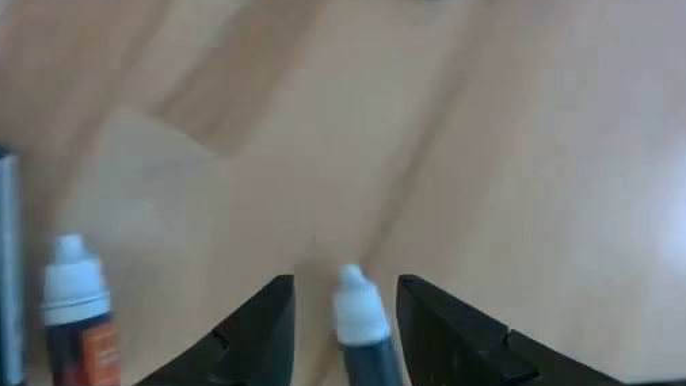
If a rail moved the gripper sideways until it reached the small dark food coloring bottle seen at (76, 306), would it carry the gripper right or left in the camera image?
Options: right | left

left

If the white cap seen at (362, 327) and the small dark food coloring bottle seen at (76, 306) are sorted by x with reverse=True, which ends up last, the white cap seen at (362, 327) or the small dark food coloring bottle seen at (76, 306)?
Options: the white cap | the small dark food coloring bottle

the small dark food coloring bottle

